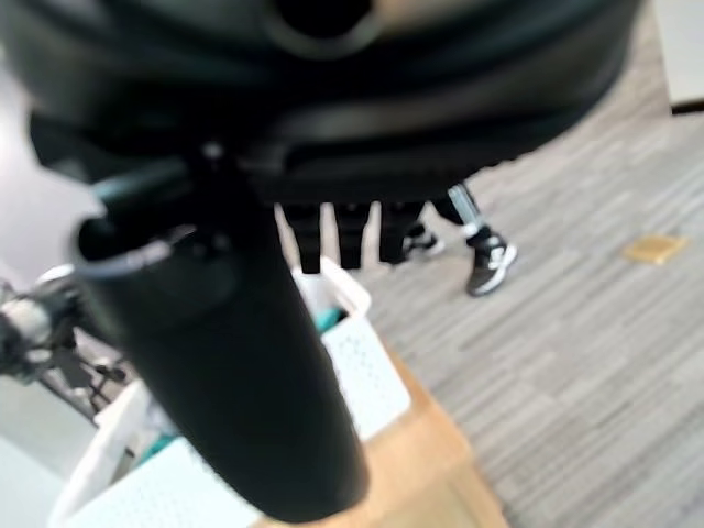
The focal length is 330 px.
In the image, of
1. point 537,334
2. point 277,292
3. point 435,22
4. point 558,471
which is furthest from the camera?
point 537,334

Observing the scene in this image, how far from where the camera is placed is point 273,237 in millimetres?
67

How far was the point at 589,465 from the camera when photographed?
0.648 metres

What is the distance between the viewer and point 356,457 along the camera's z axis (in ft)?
0.332

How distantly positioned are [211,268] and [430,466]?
13.43 inches

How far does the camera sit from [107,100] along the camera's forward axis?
0.165ft

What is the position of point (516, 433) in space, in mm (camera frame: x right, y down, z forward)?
(378, 361, 768)

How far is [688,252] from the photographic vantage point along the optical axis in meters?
0.916

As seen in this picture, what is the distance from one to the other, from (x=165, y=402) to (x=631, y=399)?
91.9 centimetres

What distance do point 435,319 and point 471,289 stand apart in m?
0.175

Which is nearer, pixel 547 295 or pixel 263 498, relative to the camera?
pixel 263 498

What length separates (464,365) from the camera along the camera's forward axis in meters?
1.001

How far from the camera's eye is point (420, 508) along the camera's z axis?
0.330 meters

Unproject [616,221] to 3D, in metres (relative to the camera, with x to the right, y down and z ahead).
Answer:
(0.925, -0.192, 1.165)

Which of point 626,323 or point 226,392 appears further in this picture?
point 626,323

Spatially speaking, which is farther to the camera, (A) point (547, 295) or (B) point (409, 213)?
(A) point (547, 295)

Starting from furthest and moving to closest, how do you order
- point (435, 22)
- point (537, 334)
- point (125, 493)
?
point (537, 334) > point (125, 493) > point (435, 22)

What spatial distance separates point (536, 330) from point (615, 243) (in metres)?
0.432

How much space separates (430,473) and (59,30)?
374mm

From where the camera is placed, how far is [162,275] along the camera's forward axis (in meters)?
0.057

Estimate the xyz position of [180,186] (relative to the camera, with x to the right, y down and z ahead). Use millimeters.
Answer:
(-29, -15, 56)

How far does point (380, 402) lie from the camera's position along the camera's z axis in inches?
14.96
